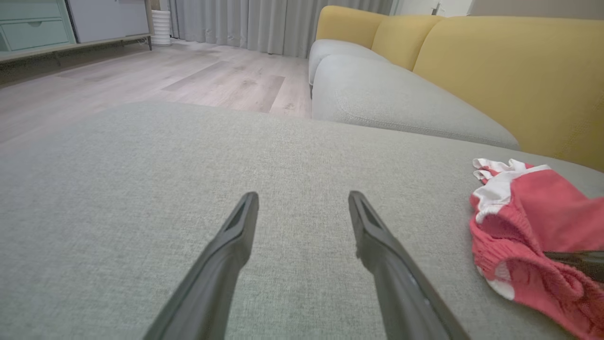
Q: What's the depth of point (371,179) in this frame (cm)? Number only.
A: 25.4
Q: What is the distance between the camera and point (205,14) (cm)? Number only.
A: 310.4
Q: How much distance separates the camera from point (452,78) (cm)? Number only.
A: 105.6
Q: What's the z-distance of point (60,275) from the camera (cm)? Number only.
A: 13.5
Q: How far away does point (239,24) sit from the point where this was shot (cm)? Number only.
A: 317.3
Q: I want to know how far point (62,256) is from the camera. Report lengths in cm. Number only.
A: 14.4
Q: Could you work out the distance between point (371,179) and point (452,78) (cm)? Number only.
A: 112.5
